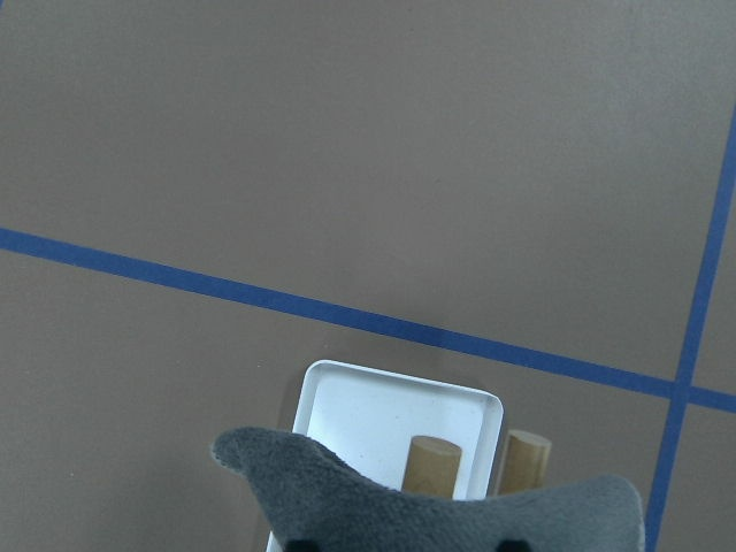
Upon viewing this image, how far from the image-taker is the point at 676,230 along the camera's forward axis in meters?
0.302

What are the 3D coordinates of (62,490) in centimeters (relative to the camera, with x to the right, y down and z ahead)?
(-15.3, 10.5, 26.6)

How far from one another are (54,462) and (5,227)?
0.391 feet

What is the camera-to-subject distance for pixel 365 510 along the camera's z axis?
121 mm

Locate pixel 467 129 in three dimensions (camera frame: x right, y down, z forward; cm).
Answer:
(5.3, -8.1, 28.8)

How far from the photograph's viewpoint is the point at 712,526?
1.000 ft

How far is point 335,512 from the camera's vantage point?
123mm

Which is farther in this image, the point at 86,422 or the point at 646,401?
the point at 646,401

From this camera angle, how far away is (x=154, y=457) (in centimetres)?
27.0

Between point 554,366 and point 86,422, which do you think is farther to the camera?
point 554,366

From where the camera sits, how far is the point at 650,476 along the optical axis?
0.301 m

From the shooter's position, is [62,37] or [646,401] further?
[646,401]

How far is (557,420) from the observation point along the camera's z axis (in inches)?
11.57

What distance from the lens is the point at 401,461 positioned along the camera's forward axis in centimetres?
28.2

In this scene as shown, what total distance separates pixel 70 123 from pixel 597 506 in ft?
0.913

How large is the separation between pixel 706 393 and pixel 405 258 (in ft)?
0.625

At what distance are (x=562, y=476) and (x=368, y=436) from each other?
11.1cm

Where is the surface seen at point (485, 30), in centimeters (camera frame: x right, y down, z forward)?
(6.3, -13.5, 28.9)

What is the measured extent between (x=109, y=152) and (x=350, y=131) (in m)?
0.121

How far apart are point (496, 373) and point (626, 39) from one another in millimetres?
200

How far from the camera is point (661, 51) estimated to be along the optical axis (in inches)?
11.84
